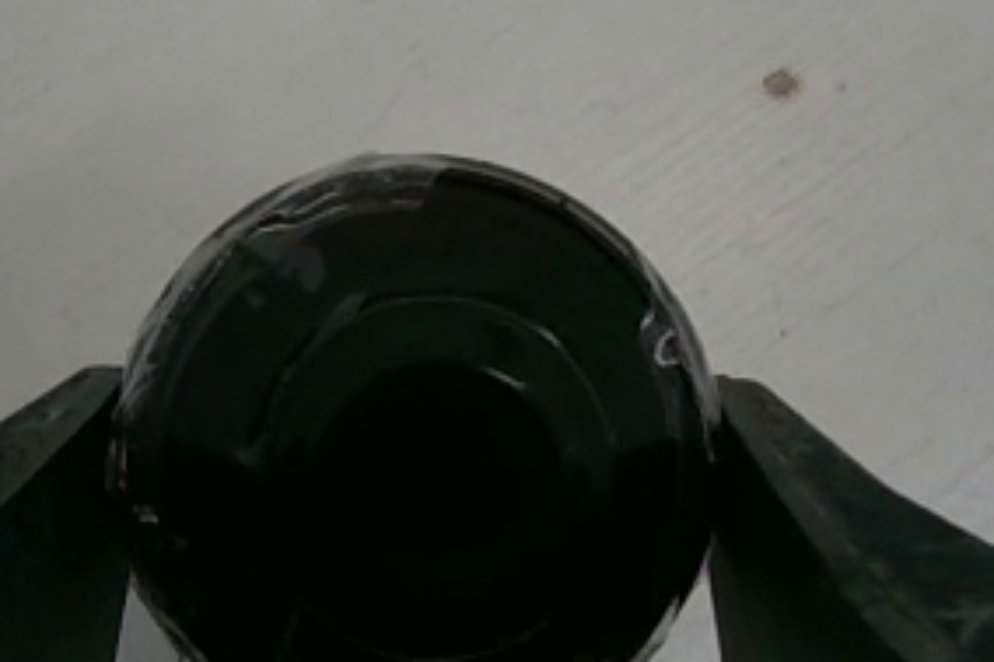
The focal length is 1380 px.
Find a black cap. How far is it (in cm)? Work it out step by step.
Pixel: (414, 495)
Opposite edges: (114, 441), (708, 477)
Apparent span = sqrt((708 - 114)**2 + (477 - 441)**2) = 595 px
True span ~ 5.5 cm
Depth = focal length * true span / apparent span = 1380 * 5.5 / 595 = 12.8 cm
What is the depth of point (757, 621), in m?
0.120
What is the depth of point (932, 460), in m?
0.240
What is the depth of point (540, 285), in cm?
12.7
